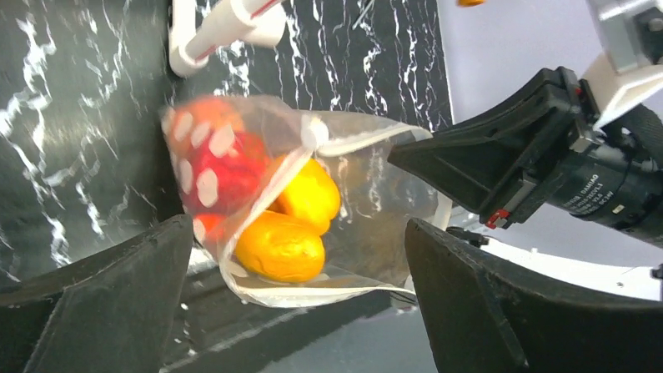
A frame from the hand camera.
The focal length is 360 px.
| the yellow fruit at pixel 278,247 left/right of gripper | left |
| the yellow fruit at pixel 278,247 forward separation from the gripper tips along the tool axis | 6.9 cm |
